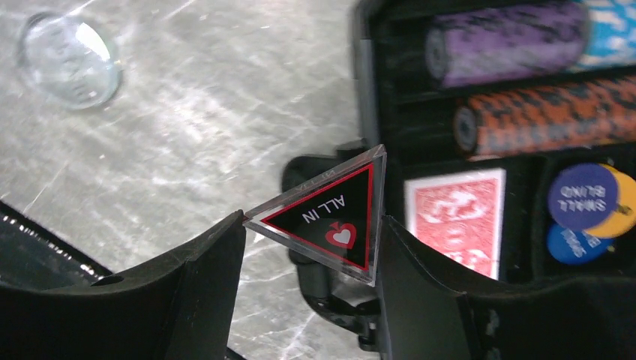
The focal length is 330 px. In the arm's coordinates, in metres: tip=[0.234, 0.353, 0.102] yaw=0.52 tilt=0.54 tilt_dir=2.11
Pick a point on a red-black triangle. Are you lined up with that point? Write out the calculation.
Red-black triangle: pixel (325, 220)
Going straight down, the gripper lands at: (311, 219)
Gap right in the picture ~ 0.007 m
Gap up in the picture ~ 0.003 m
Picture right, in the arm's axes = (cos(yaw), sin(yaw)) = (cos(0.52), sin(0.52)) = (0.868, 0.497)
Picture up, in the arm's axes = (-sin(yaw), cos(yaw)) = (-0.497, 0.868)
Move = gap right * picture right + gap up * picture up = 0.007 * (0.868, 0.497) + 0.003 * (-0.497, 0.868) = (0.005, 0.006) m
New position = tip + move = (0.234, 0.353) + (0.005, 0.006) = (0.239, 0.359) m
Distance to move = sqrt(0.005**2 + 0.006**2) = 0.008 m
Lined up (within 0.02 m)? 0.008 < 0.02, so yes
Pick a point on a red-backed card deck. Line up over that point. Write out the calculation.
Red-backed card deck: pixel (454, 209)
Going straight down, the gripper lands at: (311, 219)
Gap right in the picture ~ 0.092 m
Gap up in the picture ~ -0.025 m (measured parallel to the ground, though from here the point appears above the landing spot)
Picture right, in the arm's axes = (cos(yaw), sin(yaw)) = (cos(0.52), sin(0.52)) = (0.868, 0.497)
Picture up, in the arm's axes = (-sin(yaw), cos(yaw)) = (-0.497, 0.868)
Move = gap right * picture right + gap up * picture up = 0.092 * (0.868, 0.497) + (-0.025) * (-0.497, 0.868) = (0.092, 0.024) m
New position = tip + move = (0.234, 0.353) + (0.092, 0.024) = (0.326, 0.377) m
Distance to move = sqrt(0.092**2 + 0.024**2) = 0.095 m
Lined up before the move (within 0.02 m)? 0.095 >= 0.02, so no
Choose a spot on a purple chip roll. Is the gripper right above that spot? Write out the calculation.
Purple chip roll: pixel (491, 45)
Going straight down, the gripper lands at: (311, 219)
Gap right in the picture ~ 0.090 m
Gap up in the picture ~ 0.076 m
Picture right, in the arm's axes = (cos(yaw), sin(yaw)) = (cos(0.52), sin(0.52)) = (0.868, 0.497)
Picture up, in the arm's axes = (-sin(yaw), cos(yaw)) = (-0.497, 0.868)
Move = gap right * picture right + gap up * picture up = 0.090 * (0.868, 0.497) + 0.076 * (-0.497, 0.868) = (0.040, 0.111) m
New position = tip + move = (0.234, 0.353) + (0.040, 0.111) = (0.274, 0.464) m
Distance to move = sqrt(0.040**2 + 0.111**2) = 0.118 m
Lined up (within 0.02 m)? 0.118 >= 0.02, so no
